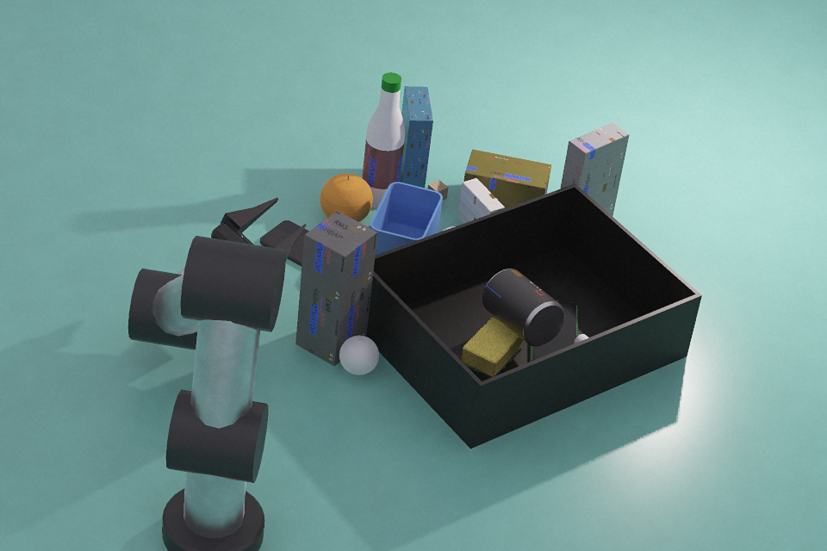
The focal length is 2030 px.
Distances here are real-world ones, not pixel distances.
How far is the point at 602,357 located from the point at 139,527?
70.1cm

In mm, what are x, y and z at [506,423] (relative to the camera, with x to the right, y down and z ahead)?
(129, 207, 2840)

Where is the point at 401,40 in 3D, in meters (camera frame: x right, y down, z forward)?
(-0.021, -0.416, 3.604)

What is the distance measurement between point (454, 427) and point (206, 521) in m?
0.425

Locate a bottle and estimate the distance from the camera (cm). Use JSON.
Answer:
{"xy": [384, 140], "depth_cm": 313.9}

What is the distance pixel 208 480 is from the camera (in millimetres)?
2539

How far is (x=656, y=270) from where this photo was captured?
3009mm

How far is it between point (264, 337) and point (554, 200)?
501 mm

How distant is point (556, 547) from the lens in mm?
2698

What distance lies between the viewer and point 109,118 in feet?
10.962

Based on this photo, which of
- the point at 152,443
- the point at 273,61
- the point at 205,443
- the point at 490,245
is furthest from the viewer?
the point at 273,61

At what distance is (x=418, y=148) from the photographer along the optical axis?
10.410ft

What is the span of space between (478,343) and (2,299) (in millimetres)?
700

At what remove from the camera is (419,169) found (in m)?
3.199

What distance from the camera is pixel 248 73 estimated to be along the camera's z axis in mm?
3479

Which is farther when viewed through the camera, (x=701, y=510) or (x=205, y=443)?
(x=701, y=510)

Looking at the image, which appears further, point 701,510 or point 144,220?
point 144,220

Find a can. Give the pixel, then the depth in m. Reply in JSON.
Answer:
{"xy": [523, 307], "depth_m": 2.908}

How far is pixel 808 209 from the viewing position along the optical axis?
3334 millimetres
